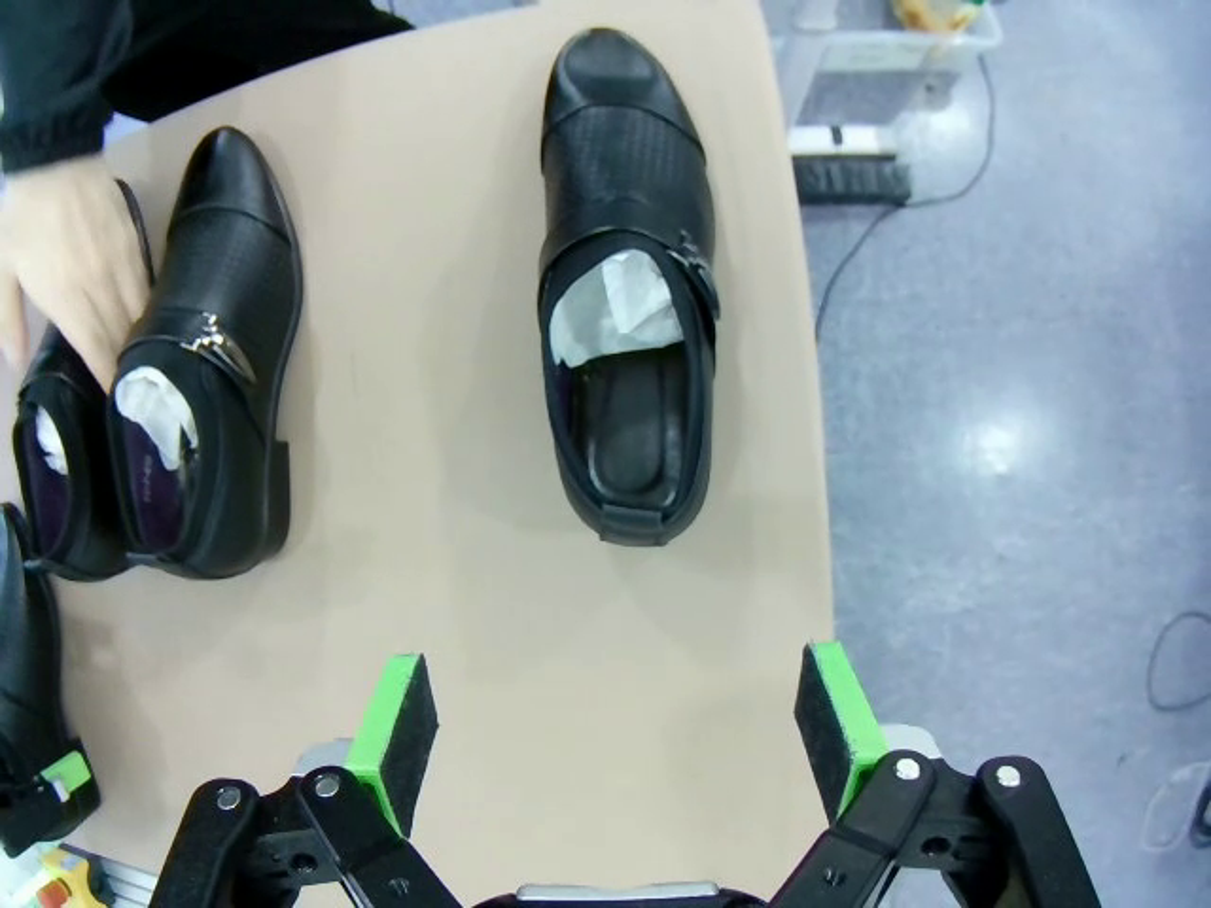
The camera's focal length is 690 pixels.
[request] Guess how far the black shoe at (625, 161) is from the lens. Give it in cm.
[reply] approximately 29.9 centimetres
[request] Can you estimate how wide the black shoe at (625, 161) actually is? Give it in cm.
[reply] approximately 7.2 centimetres
